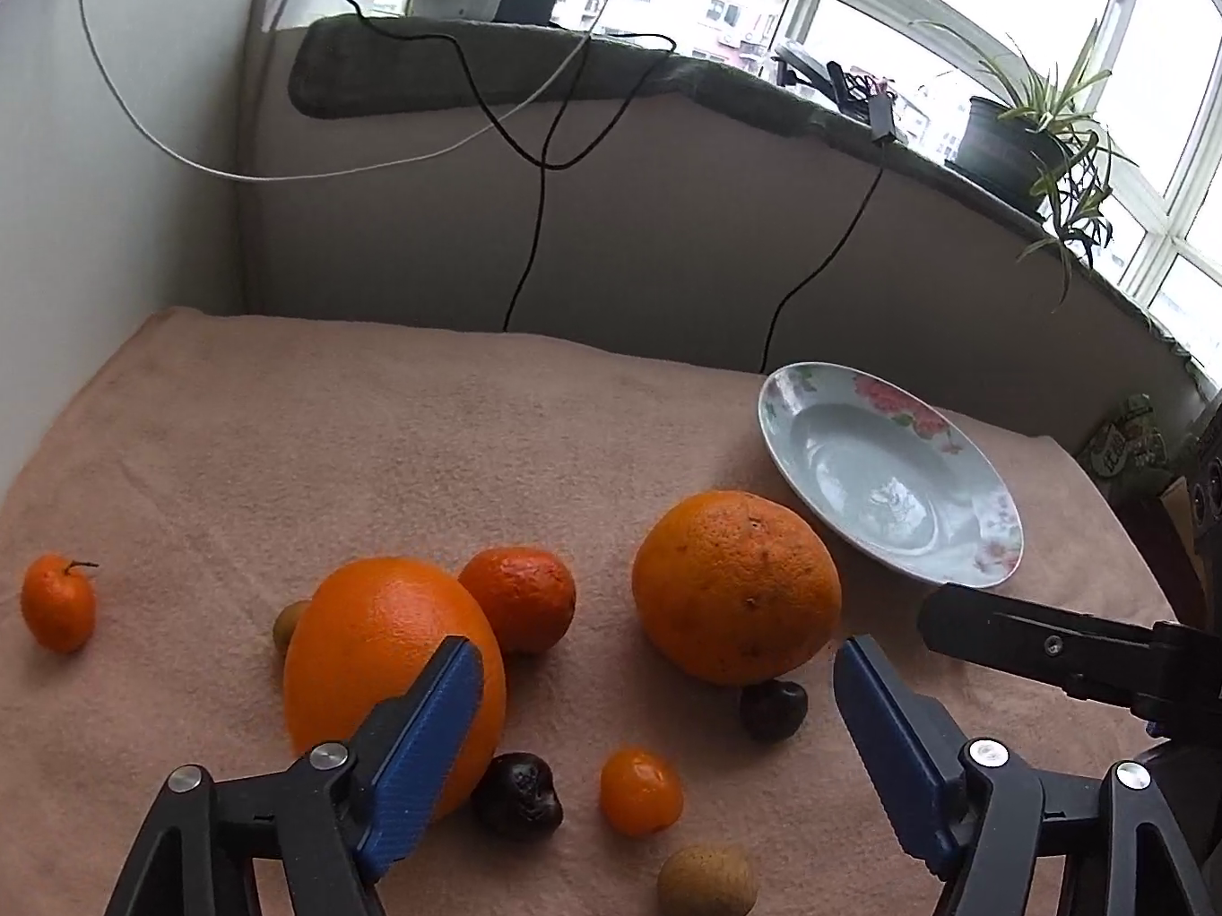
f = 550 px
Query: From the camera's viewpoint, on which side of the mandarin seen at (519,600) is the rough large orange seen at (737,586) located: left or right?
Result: right
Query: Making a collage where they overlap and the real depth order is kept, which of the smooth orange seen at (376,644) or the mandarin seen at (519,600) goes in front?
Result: the smooth orange
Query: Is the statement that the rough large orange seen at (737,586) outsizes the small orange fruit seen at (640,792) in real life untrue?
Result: no
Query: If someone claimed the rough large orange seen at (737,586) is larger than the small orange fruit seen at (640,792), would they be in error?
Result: no
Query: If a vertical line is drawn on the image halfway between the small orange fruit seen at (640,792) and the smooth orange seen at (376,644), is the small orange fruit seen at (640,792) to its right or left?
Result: right
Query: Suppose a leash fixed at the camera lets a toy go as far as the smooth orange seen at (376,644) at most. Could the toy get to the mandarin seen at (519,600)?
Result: no
